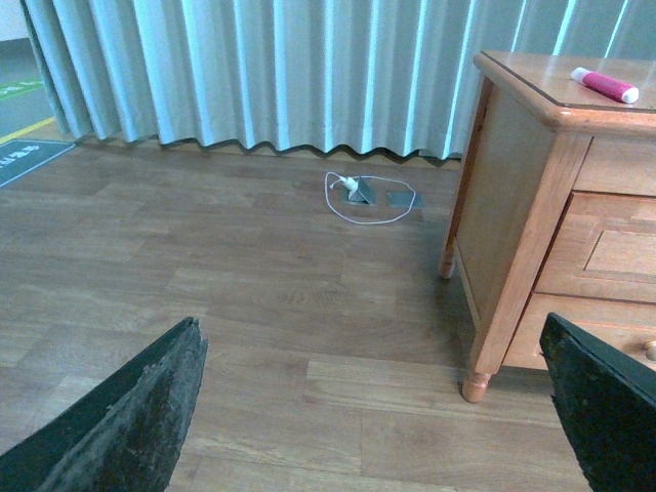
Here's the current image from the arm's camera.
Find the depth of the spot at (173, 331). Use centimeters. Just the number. 8.9
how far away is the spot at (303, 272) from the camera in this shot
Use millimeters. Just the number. 1032
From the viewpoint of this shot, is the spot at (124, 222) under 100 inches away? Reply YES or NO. YES.
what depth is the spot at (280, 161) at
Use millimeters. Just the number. 1625
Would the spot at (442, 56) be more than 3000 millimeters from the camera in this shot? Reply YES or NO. NO.
